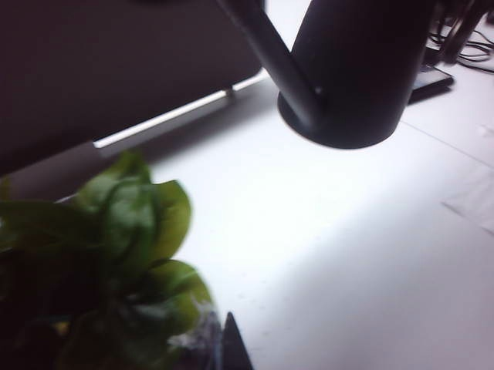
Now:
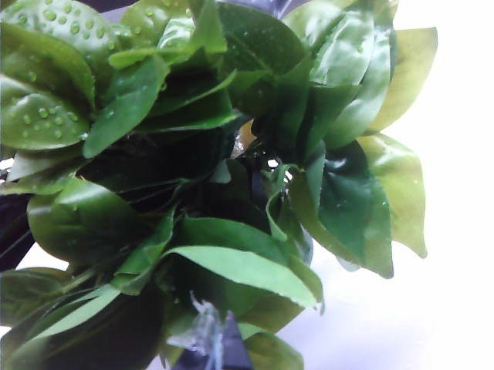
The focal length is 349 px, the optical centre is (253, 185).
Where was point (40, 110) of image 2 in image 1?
out of view
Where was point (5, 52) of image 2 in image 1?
out of view
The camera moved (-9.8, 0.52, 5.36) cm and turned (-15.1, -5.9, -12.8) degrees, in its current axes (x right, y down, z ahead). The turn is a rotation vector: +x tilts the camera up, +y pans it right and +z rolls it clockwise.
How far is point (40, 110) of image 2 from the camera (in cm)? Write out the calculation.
Same point in image 1: out of view, so can't triangulate
Depth by eye ≈ 14.4 cm
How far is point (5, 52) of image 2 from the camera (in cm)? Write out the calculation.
Same point in image 1: out of view, so can't triangulate
Depth by eye ≈ 13.9 cm
